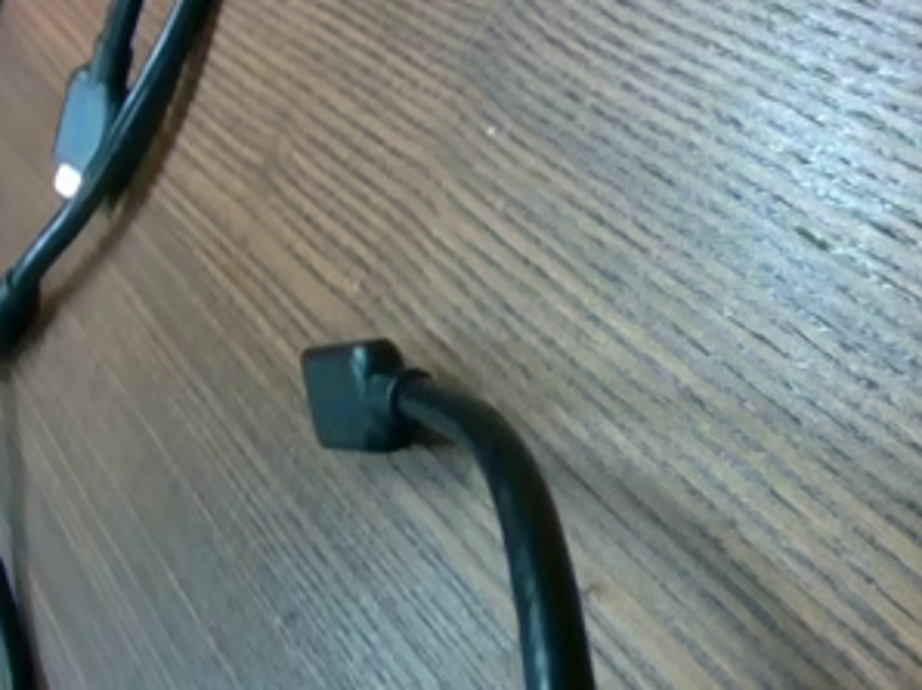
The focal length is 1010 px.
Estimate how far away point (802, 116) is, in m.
0.111
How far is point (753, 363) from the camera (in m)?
0.111
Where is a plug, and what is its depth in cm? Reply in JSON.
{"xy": [354, 372], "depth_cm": 13.4}
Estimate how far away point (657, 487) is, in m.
0.116
